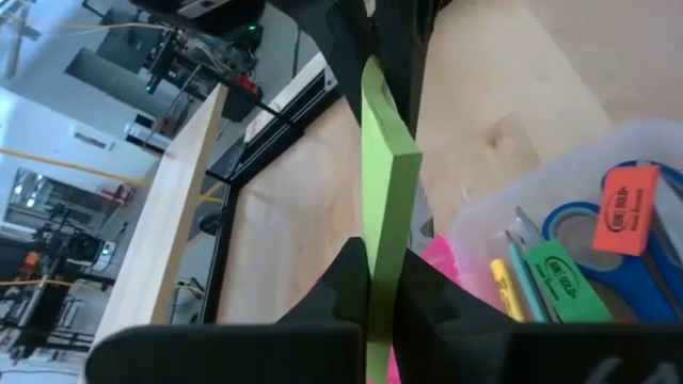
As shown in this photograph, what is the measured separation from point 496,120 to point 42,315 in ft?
12.218

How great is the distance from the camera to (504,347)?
0.037 metres

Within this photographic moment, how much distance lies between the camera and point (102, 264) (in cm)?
324.1

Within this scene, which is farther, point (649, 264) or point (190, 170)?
point (190, 170)

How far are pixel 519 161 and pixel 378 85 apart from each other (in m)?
0.196

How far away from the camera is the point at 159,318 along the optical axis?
0.289 m

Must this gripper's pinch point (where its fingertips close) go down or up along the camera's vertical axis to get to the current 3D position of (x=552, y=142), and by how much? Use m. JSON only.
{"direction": "up", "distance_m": 0.056}

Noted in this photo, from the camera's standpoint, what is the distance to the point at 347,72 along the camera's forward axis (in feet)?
0.399

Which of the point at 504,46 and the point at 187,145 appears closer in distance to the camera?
the point at 504,46

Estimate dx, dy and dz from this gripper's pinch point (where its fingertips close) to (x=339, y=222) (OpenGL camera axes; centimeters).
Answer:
(-1.5, -1.2, -28.3)

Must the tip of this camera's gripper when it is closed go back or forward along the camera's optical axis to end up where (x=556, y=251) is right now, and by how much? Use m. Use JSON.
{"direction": "forward", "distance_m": 0.081}

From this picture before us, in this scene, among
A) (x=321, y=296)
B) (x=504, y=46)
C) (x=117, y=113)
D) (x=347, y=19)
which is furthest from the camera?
(x=117, y=113)

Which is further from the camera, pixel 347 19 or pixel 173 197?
pixel 173 197

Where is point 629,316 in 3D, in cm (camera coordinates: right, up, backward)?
(13.7, -5.9, -16.5)

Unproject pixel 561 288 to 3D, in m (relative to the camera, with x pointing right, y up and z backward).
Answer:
(0.113, -0.049, -0.178)

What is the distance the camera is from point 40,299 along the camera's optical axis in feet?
9.187

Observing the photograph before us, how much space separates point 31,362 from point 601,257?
3674 millimetres

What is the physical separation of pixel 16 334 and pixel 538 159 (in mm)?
3702

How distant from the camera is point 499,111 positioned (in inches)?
11.32

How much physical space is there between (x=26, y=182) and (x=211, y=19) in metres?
4.355

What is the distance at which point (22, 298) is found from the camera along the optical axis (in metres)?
2.755

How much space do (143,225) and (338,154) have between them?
11.21 inches

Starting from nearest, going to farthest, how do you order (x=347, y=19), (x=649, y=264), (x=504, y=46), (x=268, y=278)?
(x=347, y=19)
(x=649, y=264)
(x=504, y=46)
(x=268, y=278)

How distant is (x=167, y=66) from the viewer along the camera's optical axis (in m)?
3.474

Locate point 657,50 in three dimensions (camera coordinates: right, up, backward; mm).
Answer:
(197, 91, -215)

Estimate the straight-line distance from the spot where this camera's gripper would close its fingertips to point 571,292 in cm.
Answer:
12.8

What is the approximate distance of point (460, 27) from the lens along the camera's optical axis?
1.220 feet
